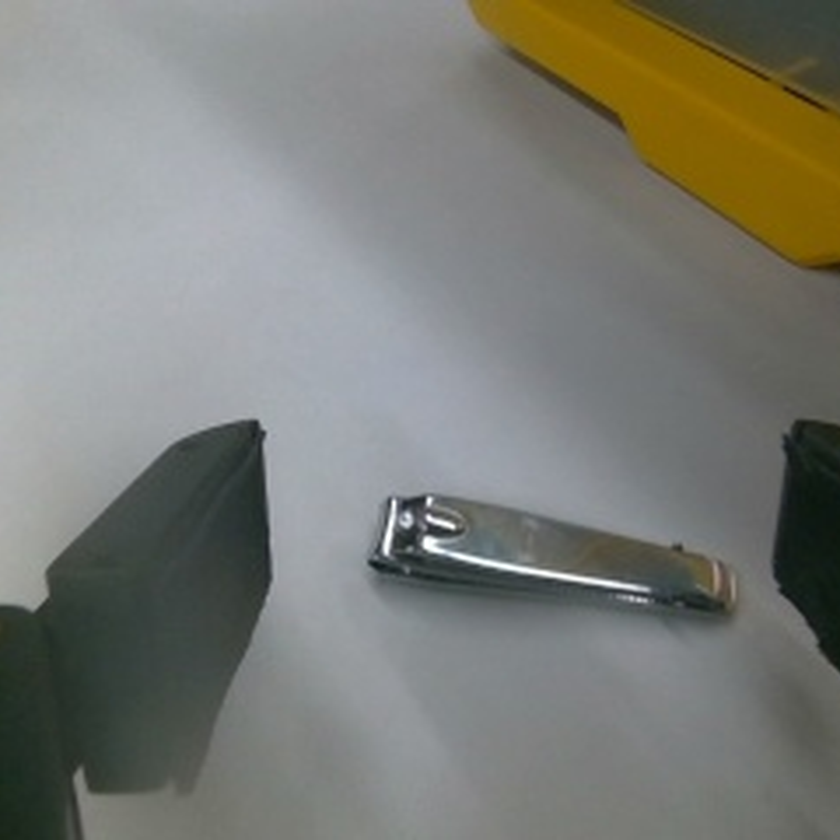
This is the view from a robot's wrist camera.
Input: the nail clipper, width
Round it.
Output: 0.01 meters
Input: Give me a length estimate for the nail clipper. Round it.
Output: 0.06 meters
